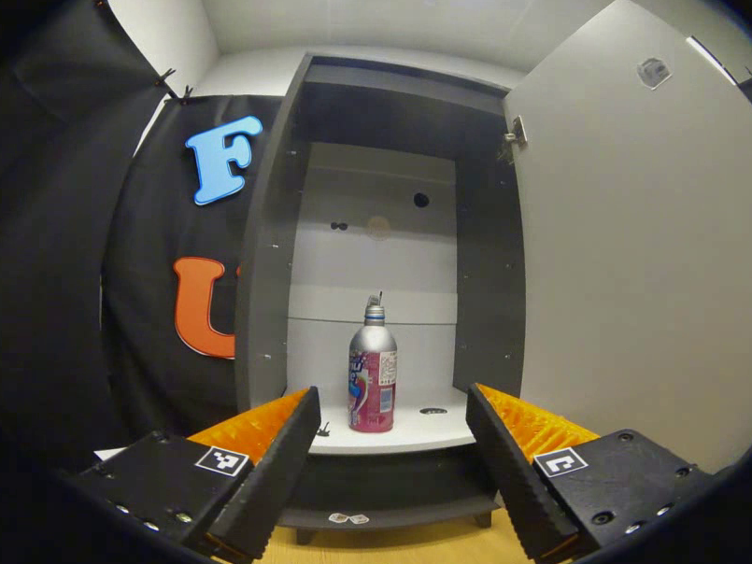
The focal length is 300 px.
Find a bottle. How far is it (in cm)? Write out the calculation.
Pixel: (373, 374)
Edges: (348, 362), (396, 364)
Span in the image = √((396 − 348)² + (364 − 362)²) = 48 px
Actual span ≈ 5.6 cm
Distance = focal length × actual span ÷ span in the image = 300 × 5.6 ÷ 48 = 35.0 cm
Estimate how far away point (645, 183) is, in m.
0.201
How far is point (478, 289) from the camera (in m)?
0.507
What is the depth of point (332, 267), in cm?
54.6
